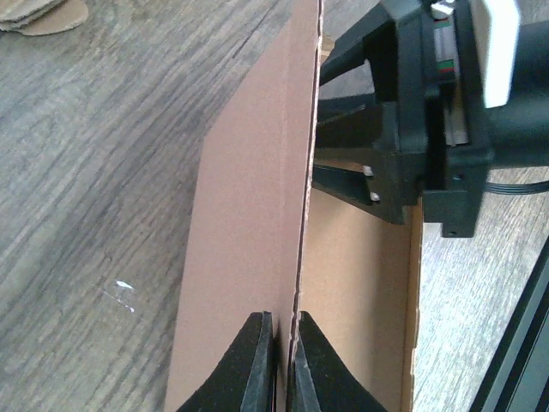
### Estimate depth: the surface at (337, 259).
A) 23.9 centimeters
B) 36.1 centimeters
A

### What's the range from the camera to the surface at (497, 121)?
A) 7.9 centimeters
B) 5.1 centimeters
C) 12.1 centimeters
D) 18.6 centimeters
C

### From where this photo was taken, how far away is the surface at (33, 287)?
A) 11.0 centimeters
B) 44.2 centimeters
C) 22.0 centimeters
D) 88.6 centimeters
C

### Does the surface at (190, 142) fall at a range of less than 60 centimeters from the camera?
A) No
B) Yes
B

